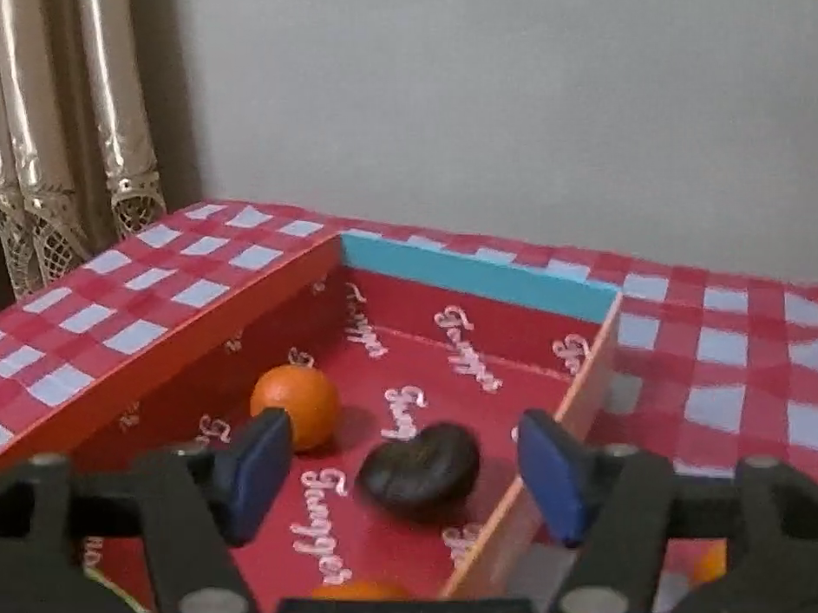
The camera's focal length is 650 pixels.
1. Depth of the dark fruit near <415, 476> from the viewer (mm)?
231
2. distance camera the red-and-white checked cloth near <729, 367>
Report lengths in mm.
325
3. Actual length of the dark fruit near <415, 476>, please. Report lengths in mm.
46
